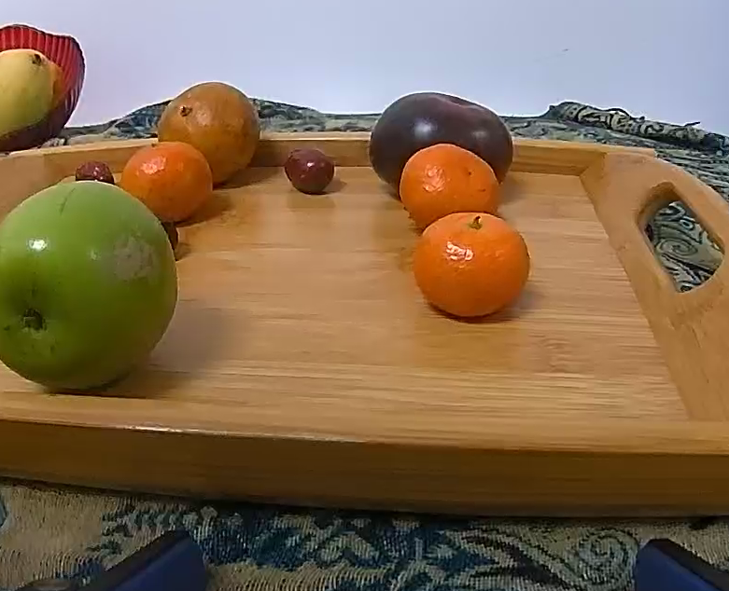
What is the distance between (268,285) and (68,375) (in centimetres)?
9.1

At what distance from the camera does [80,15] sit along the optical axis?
2.305 ft

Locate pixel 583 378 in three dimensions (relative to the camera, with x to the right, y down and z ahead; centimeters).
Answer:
(6.3, 2.4, 19.4)

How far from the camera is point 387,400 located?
0.189m

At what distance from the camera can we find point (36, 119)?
0.511 meters

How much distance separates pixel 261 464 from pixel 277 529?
0.018m

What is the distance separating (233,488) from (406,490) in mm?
42

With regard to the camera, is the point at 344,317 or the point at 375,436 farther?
the point at 344,317

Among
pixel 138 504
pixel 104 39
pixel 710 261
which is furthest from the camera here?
pixel 104 39

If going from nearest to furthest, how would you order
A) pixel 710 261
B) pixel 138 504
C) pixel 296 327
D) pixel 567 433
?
pixel 567 433 → pixel 138 504 → pixel 296 327 → pixel 710 261

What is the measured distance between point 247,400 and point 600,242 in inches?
6.65

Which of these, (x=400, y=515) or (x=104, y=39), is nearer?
(x=400, y=515)

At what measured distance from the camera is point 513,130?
1.793ft

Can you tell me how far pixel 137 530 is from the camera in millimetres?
161

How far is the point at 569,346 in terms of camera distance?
0.209 meters

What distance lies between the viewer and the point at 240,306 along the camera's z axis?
239mm

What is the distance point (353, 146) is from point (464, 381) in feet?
0.683

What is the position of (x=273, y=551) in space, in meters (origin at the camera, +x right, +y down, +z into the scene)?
(-0.022, 0.059, 0.155)

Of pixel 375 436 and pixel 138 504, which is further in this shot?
pixel 138 504

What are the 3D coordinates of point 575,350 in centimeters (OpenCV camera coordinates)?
(6.5, 1.6, 20.8)

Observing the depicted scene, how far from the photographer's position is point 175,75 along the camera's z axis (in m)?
0.728

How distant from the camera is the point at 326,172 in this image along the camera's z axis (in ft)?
1.093

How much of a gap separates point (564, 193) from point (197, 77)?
1.702ft
